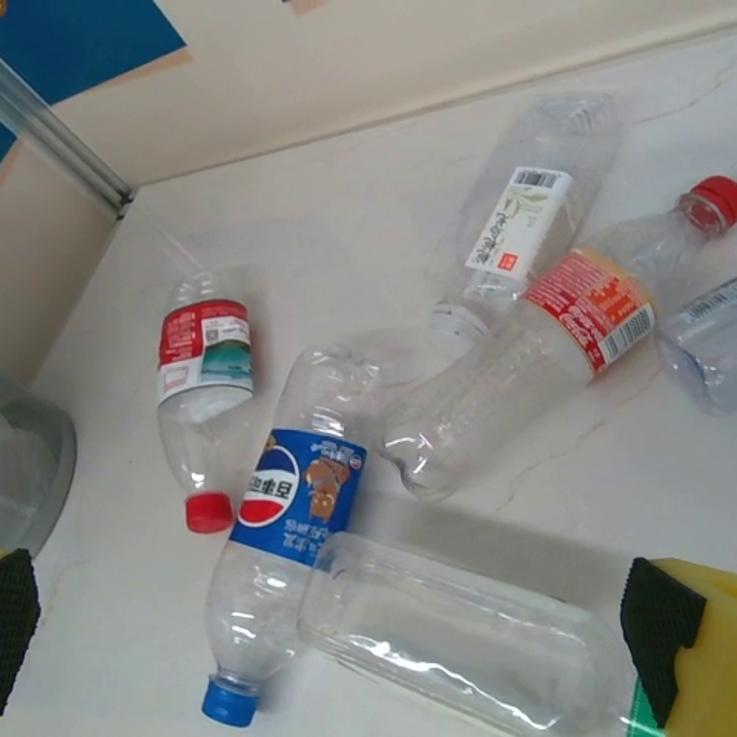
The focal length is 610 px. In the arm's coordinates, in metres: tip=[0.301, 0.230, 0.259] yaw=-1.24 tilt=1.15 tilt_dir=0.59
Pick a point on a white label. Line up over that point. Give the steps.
White label: at (530, 229)
Going straight down, the gripper lands at: (597, 720)
Offset right in the image ~ 0.032 m (measured in the arm's xy plane; from this camera angle, the point appears left of the landing spot)
Offset up in the image ~ 0.256 m
Image right, in the arm's axes = (cos(yaw), sin(yaw)) = (cos(-1.24), sin(-1.24)) = (0.325, -0.946)
Image up, in the arm's axes = (-sin(yaw), cos(yaw)) = (0.946, 0.325)
Move = offset right * image right + offset up * image up = 0.032 * (0.325, -0.946) + 0.256 * (0.946, 0.325) = (0.253, 0.053) m
Goal = tip + move = (0.301, 0.230) + (0.253, 0.053) = (0.554, 0.283) m
Distance to move = sqrt(0.253**2 + 0.053**2) = 0.258 m
Lined up before the move (within 0.02 m)? 0.258 >= 0.02, so no
